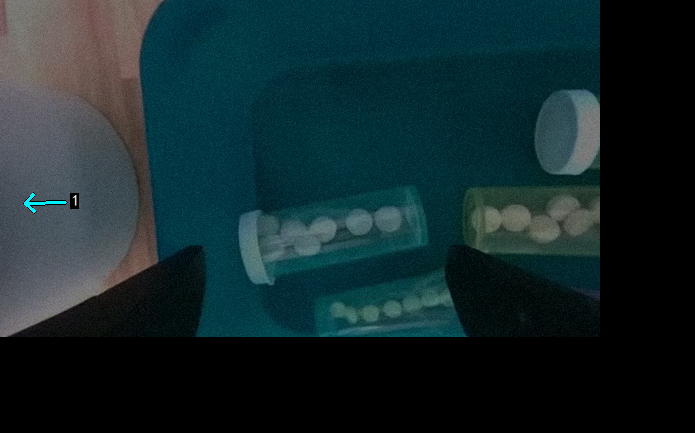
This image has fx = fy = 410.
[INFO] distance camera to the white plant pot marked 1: 114 mm
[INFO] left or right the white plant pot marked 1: left
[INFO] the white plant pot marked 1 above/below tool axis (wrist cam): up by 14 mm
